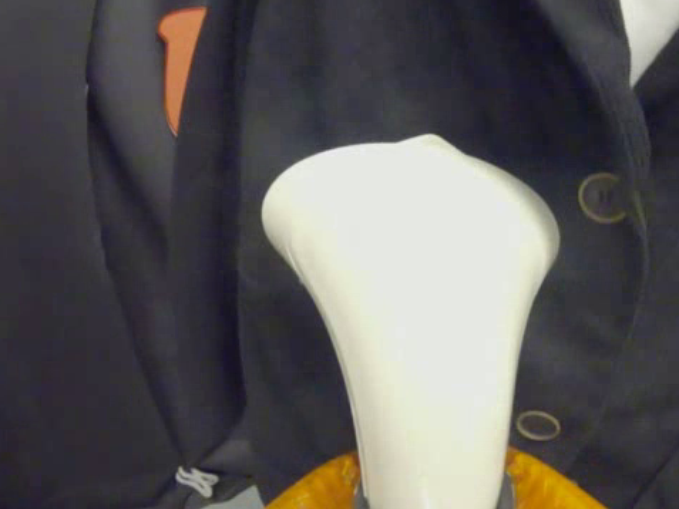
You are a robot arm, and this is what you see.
Q: The dark corduroy jacket at pixel (443,2) or the glossy white plastic garment steamer at pixel (416,317), which one's closer?
A: glossy white plastic garment steamer
Q: Where along the depth axis is point (400,469), counting from the camera (inches)? Digits only.
A: 4.1
Q: Find the depth of point (477,70). [inches] Digits only.
A: 6.1
Q: how far away is the dark corduroy jacket at pixel (443,2) from the glossy white plastic garment steamer at pixel (416,317)
[inches] Digits only.
A: 5.4
Q: Report the depth value at point (611,9). [inches] Digits only.
A: 4.8
Q: What's the camera's distance to point (355,118) (inches)? Digits only.
A: 7.1
